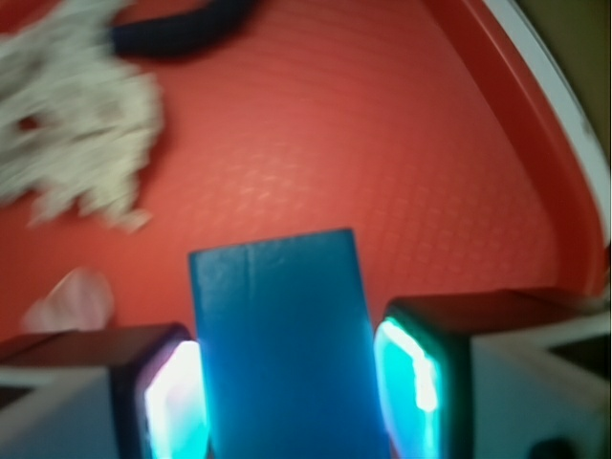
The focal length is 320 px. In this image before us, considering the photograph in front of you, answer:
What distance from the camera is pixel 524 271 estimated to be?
155mm

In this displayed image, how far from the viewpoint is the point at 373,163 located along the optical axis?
0.158m

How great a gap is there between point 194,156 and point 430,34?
0.457 feet

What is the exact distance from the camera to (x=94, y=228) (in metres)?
0.157

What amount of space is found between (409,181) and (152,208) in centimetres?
13.0

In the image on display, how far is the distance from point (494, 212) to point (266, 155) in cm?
12.0

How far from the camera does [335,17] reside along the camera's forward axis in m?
0.159

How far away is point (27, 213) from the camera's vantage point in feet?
0.516

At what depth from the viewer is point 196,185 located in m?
0.158

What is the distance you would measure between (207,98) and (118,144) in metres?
0.052

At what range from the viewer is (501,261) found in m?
0.156

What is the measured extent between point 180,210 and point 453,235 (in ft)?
0.453

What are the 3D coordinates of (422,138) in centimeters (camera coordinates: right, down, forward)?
(6.7, -4.9, 15.8)

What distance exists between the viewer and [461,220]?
157mm

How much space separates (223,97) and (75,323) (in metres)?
0.139

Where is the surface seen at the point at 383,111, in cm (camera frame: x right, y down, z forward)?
(4.8, -6.3, 15.9)

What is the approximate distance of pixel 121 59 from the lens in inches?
6.16

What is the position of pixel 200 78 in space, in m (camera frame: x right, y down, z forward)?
(-0.046, -0.080, 0.159)
